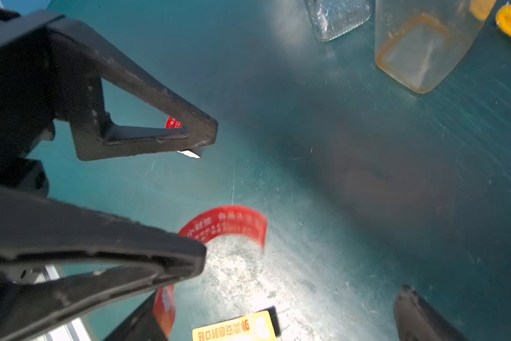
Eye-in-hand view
hmm, the yellow-orange label seen at (233, 335)... left of my hand or right?
Left for the yellow-orange label seen at (233, 335).
How far is the yellow-orange label seen at (233, 335) beyond where the jaws currently end, along the gripper axis?
Estimated 6.2 cm.
How far vertically does the yellow-orange label seen at (233, 335) sit from the gripper's forward line, in the gripper's own frame?
12.3 cm down in the wrist view.
